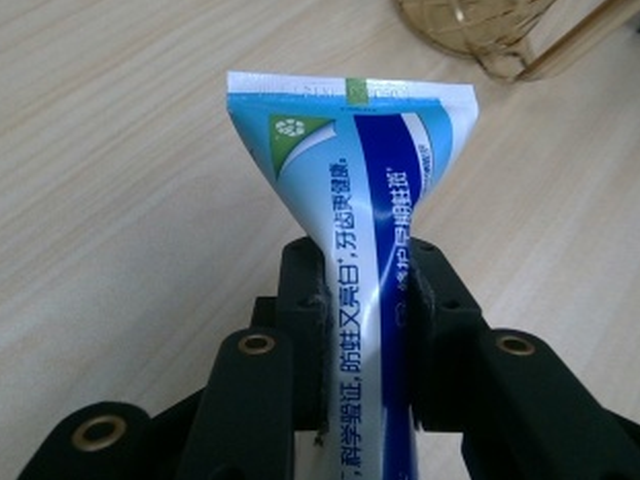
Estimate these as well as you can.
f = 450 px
What is the distance between the camera and the spot at x=350, y=169?
1: 17.8 cm
2: 8.5 cm
3: 37.1 cm
2
how far away is the toothpaste tube at pixel x=367, y=233 from the camera in this shot
1: 3.9 cm
2: 8.5 cm
2
How far is it from the spot at x=149, y=176 over to the toothpaste tube at pixel x=367, y=233?
1: 17.7 cm
2: 6.4 cm
3: 10.6 cm
4: 29.5 cm
3
Say whether the spot at x=357, y=281 sits closer to the lens than the spot at x=149, y=176 does.
1: Yes
2: No
1
Which lies at a shorter distance from the camera: the spot at x=400, y=363 or the spot at x=105, y=83?
1: the spot at x=105, y=83
2: the spot at x=400, y=363
2
Could you tell me how far apart the spot at x=400, y=363 and the spot at x=357, y=281 really are?
1.8 cm
Relative to the camera, is the spot at x=223, y=371 farther off than the spot at x=476, y=254?
1: No
2: Yes
1
